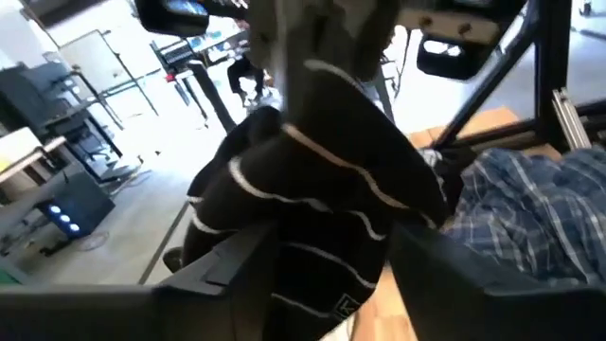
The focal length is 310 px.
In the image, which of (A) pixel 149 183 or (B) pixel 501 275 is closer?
(B) pixel 501 275

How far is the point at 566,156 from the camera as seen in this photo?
432mm

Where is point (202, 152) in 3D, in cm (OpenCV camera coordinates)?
(-125.1, -26.0, 369.6)

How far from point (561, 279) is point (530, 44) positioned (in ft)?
1.19

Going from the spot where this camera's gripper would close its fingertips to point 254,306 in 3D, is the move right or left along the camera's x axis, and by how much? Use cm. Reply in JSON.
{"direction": "left", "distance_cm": 2.2}

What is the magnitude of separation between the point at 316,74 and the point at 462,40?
0.11m

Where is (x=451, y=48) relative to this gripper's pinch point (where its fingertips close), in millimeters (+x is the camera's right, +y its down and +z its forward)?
(71, -89, 61)

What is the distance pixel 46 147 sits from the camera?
2906 mm

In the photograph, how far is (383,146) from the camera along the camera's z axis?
0.10m

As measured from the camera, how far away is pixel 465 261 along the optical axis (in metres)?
0.07

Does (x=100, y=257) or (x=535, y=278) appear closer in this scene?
(x=535, y=278)

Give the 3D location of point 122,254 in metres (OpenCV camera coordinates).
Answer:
(-1.499, 0.660, 2.488)

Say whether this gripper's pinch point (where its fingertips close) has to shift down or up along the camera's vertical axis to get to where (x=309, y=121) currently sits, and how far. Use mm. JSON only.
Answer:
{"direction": "up", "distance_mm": 35}

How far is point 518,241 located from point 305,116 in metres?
0.39

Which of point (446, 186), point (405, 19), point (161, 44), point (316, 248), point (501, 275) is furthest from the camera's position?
point (161, 44)

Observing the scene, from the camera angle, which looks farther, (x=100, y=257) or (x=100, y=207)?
(x=100, y=207)

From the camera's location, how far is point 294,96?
9.7 cm

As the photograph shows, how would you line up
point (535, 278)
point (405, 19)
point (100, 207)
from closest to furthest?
1. point (405, 19)
2. point (535, 278)
3. point (100, 207)

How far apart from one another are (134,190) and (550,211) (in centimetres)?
387.1

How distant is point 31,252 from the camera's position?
3090mm

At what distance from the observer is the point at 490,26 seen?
14.7 cm

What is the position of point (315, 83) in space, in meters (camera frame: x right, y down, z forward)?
(0.003, -0.027, 0.093)

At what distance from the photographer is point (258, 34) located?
0.462 ft

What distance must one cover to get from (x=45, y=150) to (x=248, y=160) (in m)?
3.72

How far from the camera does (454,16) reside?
143mm

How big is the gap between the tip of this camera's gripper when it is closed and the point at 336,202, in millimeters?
12

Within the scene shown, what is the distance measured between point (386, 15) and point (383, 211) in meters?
0.07
